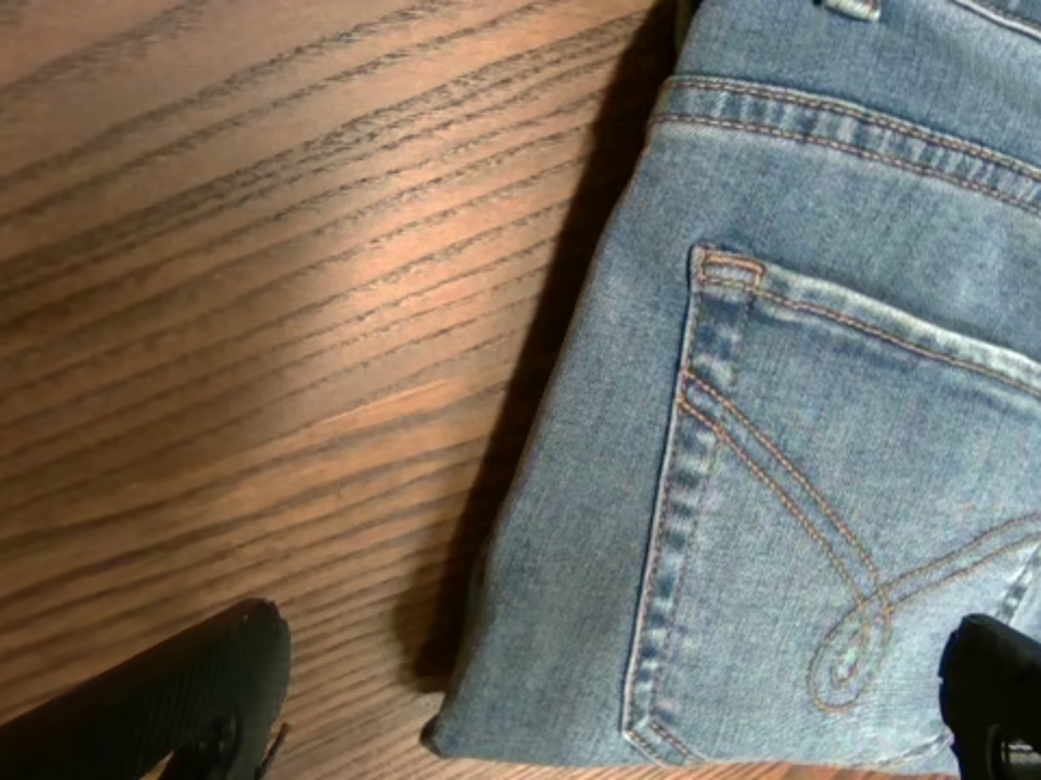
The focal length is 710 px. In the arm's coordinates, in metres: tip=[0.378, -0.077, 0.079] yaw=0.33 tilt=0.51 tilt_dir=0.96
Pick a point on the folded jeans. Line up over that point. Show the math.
Folded jeans: pixel (879, 410)
Where the gripper would land: (467, 471)
Error right in the image ≈ 0.090 m
Error up in the image ≈ 0.017 m
Image right, in the arm's axes = (cos(yaw), sin(yaw)) = (cos(0.33), sin(0.33)) = (0.946, 0.324)
Image up, in the arm's axes = (-sin(yaw), cos(yaw)) = (-0.324, 0.946)
Move = error right × image right + error up × image up = 0.090 × (0.946, 0.324) + 0.017 × (-0.324, 0.946) = (0.080, 0.045) m
Goal = tip + move = (0.378, -0.077) + (0.080, 0.045) = (0.458, -0.032) m
Length of the move = √(0.080² + 0.045²) = 0.092 m
Lined up before moving (within 0.02 m)? 0.092 ≥ 0.02, so no
